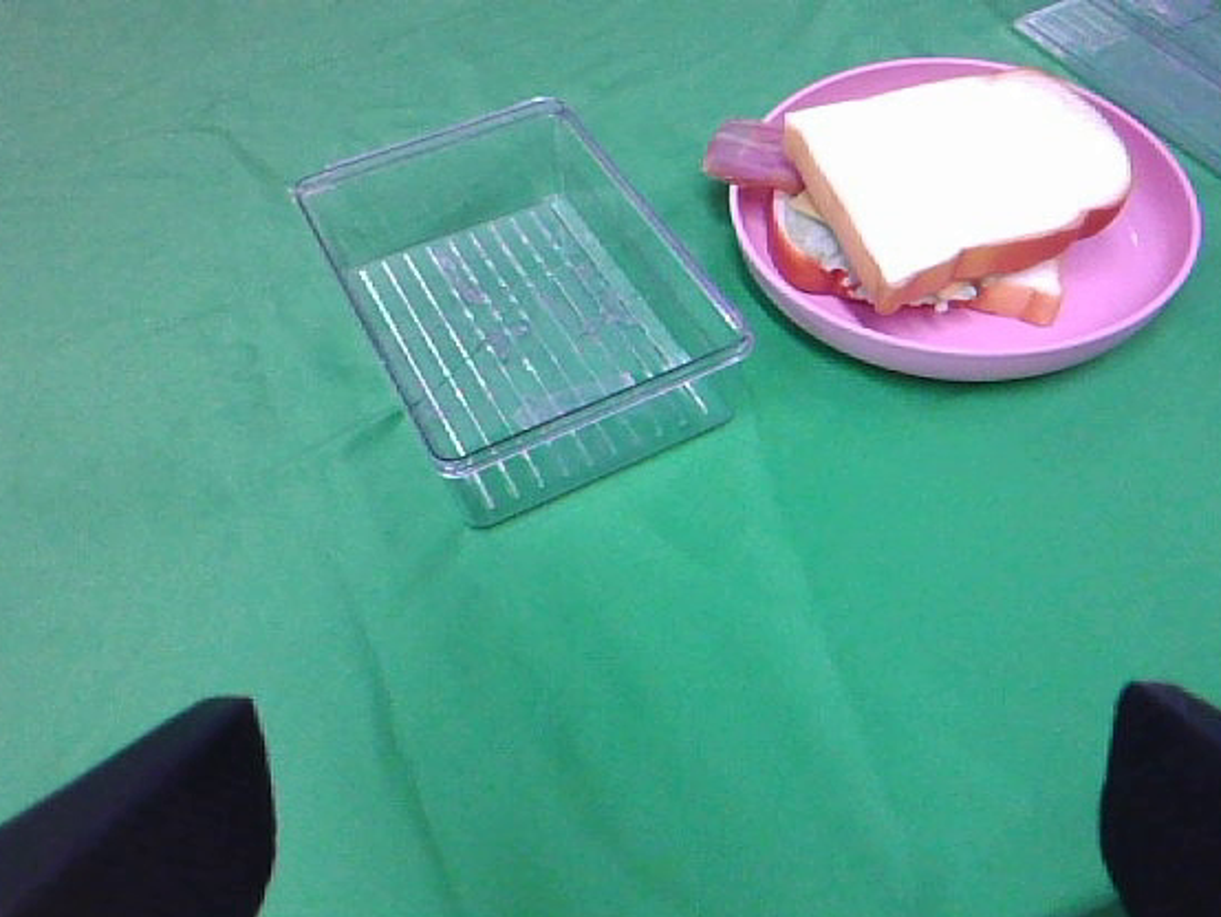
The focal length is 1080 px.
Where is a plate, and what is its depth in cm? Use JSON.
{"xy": [1127, 270], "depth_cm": 49.9}
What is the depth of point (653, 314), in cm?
49.9
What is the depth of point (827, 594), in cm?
40.9
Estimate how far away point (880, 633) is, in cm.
39.8
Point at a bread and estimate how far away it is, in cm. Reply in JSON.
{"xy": [962, 177], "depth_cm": 47.8}
